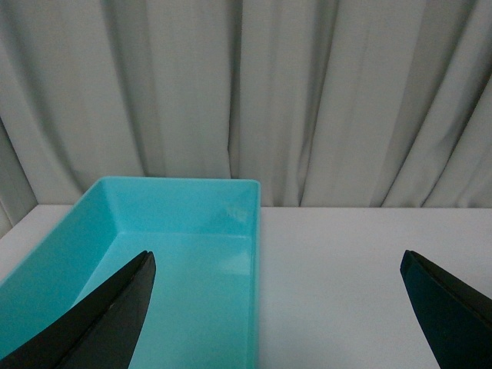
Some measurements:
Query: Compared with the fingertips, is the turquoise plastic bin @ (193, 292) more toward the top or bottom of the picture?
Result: Bottom
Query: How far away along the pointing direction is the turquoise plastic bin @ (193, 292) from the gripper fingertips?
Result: 8.0 inches
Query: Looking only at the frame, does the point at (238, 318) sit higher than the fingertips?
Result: No
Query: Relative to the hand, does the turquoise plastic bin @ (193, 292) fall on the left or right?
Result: Left
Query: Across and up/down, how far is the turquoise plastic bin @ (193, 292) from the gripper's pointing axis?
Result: Left by 3.0 inches, down by 9.8 inches
